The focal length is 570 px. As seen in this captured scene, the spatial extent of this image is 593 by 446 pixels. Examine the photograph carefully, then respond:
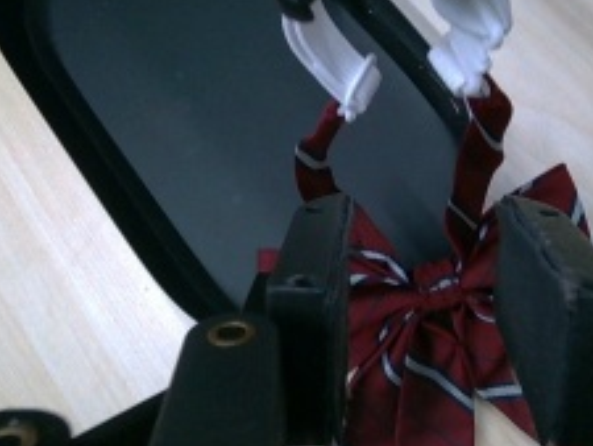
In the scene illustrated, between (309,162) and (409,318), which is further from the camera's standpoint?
(409,318)

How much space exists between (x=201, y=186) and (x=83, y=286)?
0.076 m

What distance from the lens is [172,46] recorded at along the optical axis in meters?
0.301

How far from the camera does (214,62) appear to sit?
0.293 m

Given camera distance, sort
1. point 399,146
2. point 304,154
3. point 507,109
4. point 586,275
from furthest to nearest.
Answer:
point 399,146 > point 304,154 > point 507,109 > point 586,275

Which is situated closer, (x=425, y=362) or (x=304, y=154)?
(x=304, y=154)

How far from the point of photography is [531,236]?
83 millimetres

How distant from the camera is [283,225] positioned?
270 mm

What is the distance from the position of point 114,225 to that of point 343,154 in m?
0.119

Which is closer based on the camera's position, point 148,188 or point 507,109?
point 507,109

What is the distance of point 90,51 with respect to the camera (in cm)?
31.4

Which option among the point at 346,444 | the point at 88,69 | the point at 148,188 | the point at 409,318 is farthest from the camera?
the point at 88,69

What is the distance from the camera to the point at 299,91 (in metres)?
0.278

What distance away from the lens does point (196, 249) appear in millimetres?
281

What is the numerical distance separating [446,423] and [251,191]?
0.442 feet

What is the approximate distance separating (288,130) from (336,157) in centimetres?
2.7

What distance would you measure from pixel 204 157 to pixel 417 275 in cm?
13.0

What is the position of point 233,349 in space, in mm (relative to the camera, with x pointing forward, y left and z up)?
(68, 7, -15)

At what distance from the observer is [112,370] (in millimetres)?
284

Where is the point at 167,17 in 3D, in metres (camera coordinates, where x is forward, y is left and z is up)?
(0.304, 0.066, 0.107)

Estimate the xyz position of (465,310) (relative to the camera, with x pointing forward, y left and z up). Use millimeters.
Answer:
(213, -64, -33)

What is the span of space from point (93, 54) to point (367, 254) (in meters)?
0.196

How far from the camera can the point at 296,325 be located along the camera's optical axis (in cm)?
7.3
